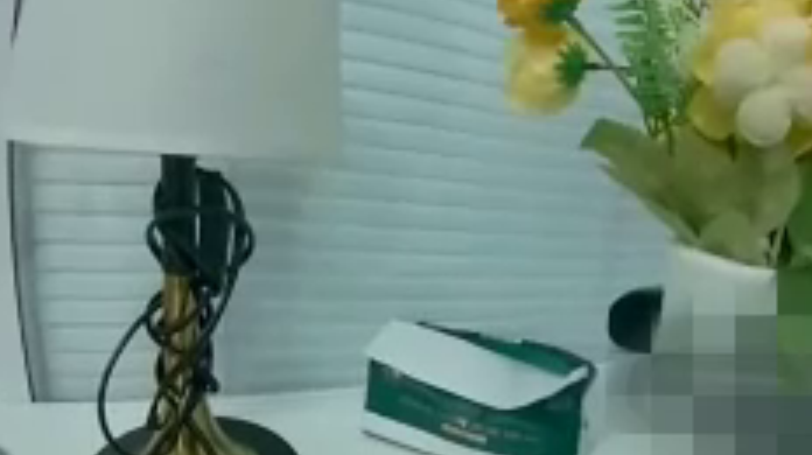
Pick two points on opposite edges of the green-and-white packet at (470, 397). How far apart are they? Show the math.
True size ≈ 15.1 cm
Opposite edges: (365, 371), (582, 425)
Size in pixels = √((582 − 365)² + (425 − 371)²) = 224 px
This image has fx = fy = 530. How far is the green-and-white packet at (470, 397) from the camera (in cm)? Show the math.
Depth = focal length × true size ÷ size in pixels = 530 × 15.1 ÷ 224 = 35.7 cm
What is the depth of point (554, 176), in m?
0.504
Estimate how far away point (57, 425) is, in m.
0.314
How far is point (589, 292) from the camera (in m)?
0.563
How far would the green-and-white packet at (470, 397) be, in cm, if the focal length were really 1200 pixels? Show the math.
Depth = focal length × true size ÷ size in pixels = 1200 × 15.1 ÷ 224 = 80.9 cm
